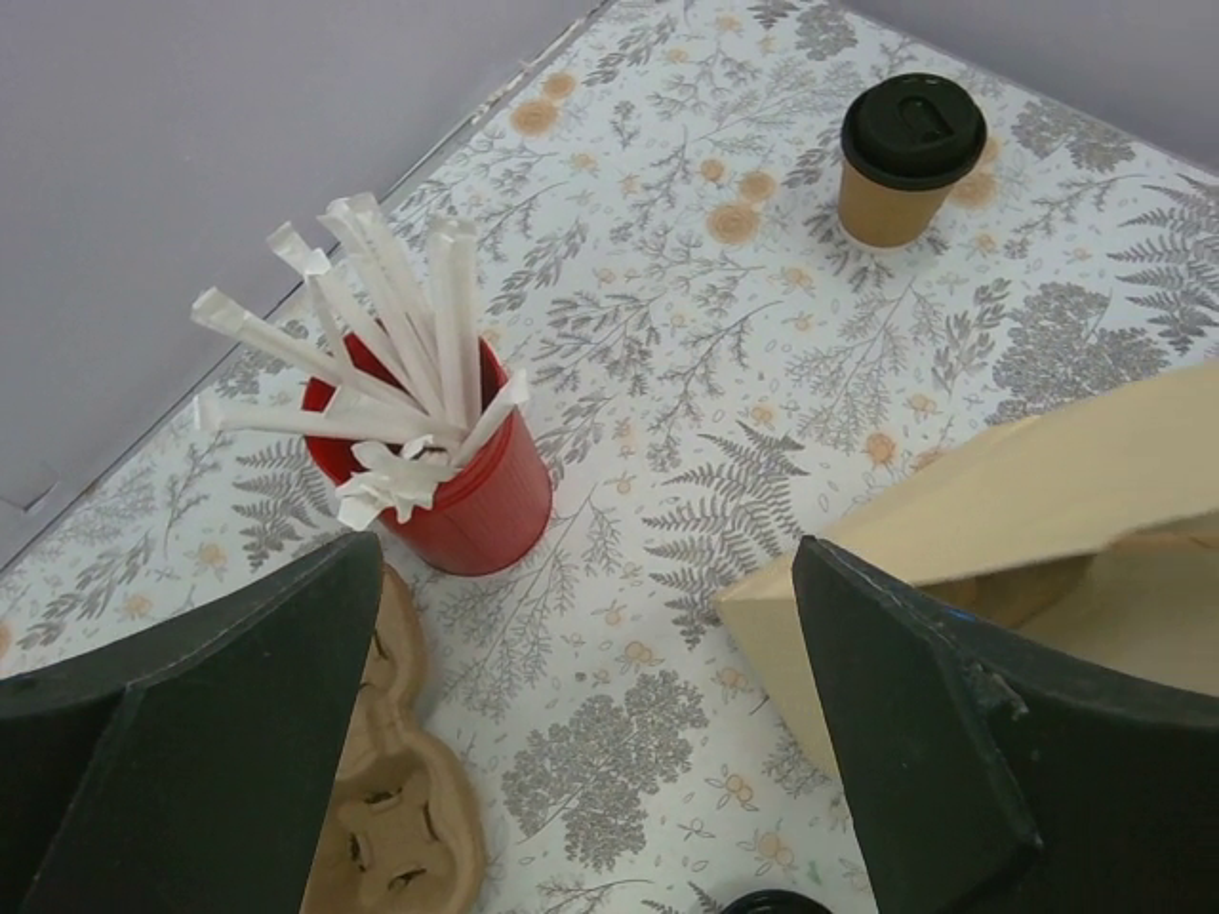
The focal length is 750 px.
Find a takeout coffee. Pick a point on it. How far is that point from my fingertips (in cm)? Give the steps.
Where the fingertips would meet: pixel (587, 554), depth ~ 14.9 cm
Takeout coffee: pixel (917, 128), depth ~ 46.5 cm
Forward = object depth - fingertip depth = 46.5 - 14.9 = 31.6 cm
Right of the fingertips ~ 20.4 cm
Down from the fingertips ~ -22.9 cm
Distance = sqrt(forward**2 + right**2 + down**2) = sqrt(31.6**2 + 20.4**2 + (-22.9)**2) = 44.0 cm
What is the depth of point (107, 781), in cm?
6.7
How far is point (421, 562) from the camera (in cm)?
50.1
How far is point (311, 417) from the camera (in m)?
0.357
